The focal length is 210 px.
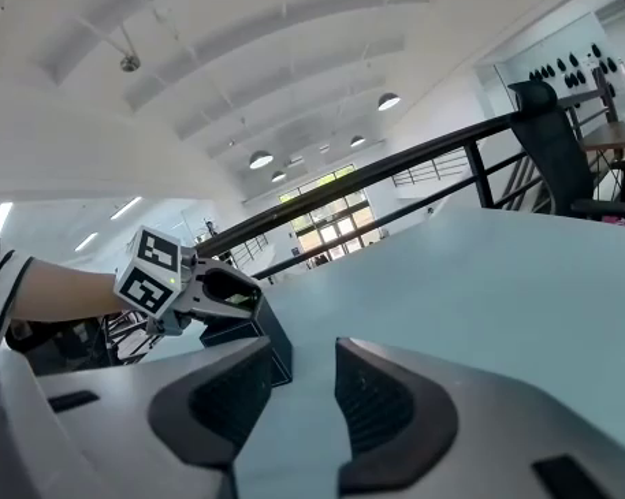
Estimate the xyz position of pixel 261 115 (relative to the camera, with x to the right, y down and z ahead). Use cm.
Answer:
(-118.2, -318.1, 424.1)

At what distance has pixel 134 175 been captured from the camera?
2460 millimetres

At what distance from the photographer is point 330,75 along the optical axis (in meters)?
3.743

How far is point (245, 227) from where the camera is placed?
32.86 inches

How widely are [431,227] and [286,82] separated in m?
4.511

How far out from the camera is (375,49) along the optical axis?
331.6 centimetres

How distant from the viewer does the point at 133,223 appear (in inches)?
176.71

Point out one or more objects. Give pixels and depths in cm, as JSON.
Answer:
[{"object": "holder", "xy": [257, 321], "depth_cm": 26.3}]

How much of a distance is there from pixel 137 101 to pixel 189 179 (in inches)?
77.10

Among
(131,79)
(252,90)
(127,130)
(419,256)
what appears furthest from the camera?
(252,90)

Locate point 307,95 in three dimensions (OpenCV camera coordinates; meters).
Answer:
(-0.092, -3.649, 4.139)

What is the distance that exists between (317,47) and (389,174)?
13.364 ft

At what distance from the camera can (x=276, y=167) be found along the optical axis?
6.285 metres

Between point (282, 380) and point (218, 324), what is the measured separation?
4.97 inches

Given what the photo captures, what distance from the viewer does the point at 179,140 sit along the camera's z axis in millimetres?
3710

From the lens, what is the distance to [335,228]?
764.3cm

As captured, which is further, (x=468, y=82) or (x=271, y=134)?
(x=271, y=134)

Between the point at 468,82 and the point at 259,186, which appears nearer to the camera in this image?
the point at 468,82
